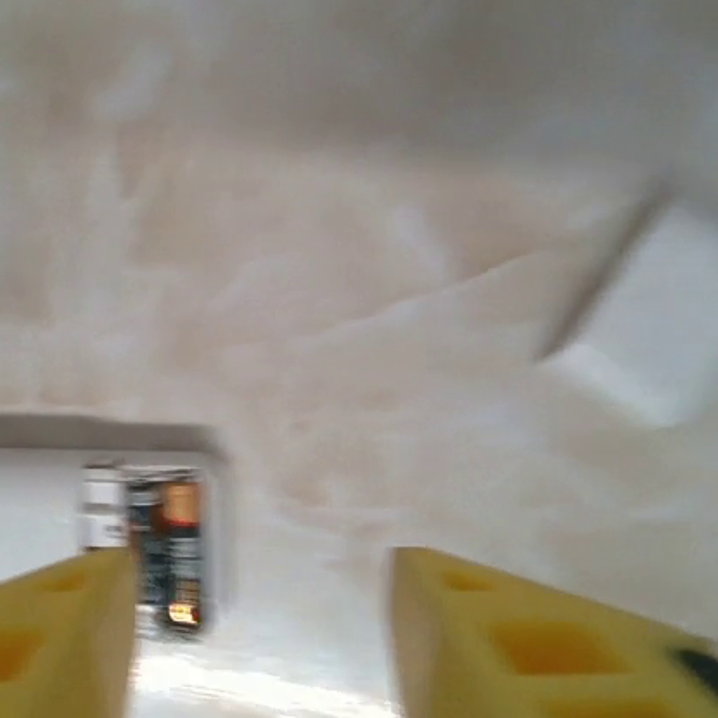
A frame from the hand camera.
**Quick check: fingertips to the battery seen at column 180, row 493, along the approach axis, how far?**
Ignoring sideways offset, the battery seen at column 180, row 493 is ahead of the fingertips along the gripper's pointing direction by 3.1 inches.

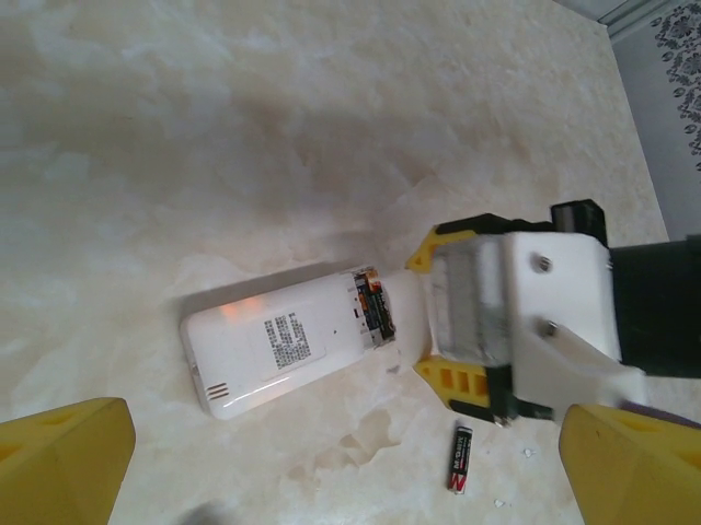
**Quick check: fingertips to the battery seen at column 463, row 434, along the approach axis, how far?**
Ignoring sideways offset, the battery seen at column 463, row 434 is ahead of the fingertips along the gripper's pointing direction by 5.8 inches.

